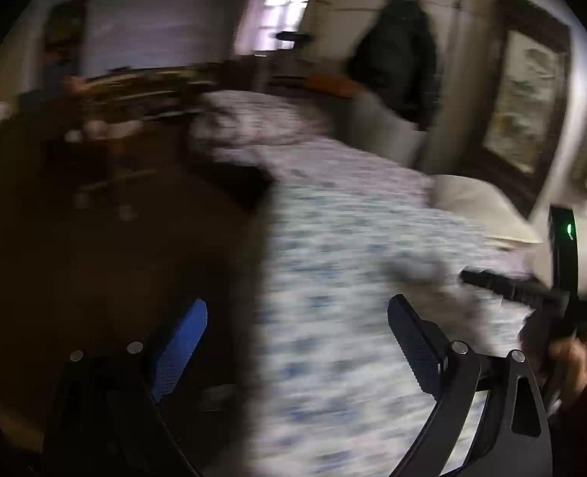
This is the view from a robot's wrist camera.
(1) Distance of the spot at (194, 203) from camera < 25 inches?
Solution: No.
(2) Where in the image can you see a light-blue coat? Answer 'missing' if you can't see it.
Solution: missing
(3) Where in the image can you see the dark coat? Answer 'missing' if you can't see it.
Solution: (401, 53)
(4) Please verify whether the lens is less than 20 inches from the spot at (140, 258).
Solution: No.
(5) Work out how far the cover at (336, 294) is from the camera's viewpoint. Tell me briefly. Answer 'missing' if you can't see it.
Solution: Close to 9.4 inches.
